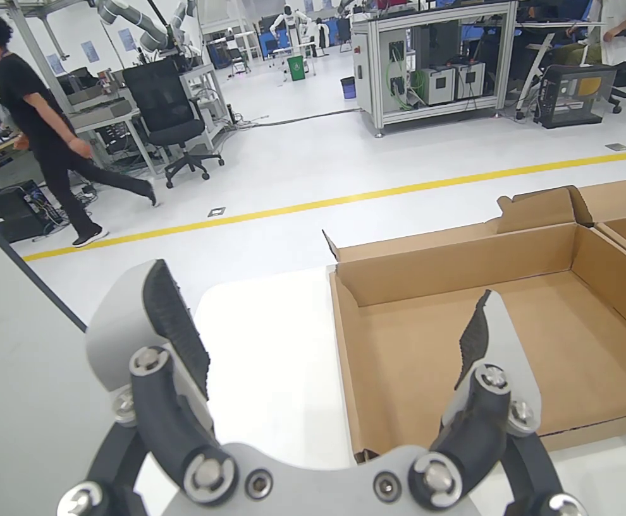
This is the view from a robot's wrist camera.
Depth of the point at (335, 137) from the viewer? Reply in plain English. Roughly 10.6 feet from the viewpoint.
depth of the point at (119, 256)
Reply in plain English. 7.2 feet or so.
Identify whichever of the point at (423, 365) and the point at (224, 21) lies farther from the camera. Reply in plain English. The point at (224, 21) is further away.
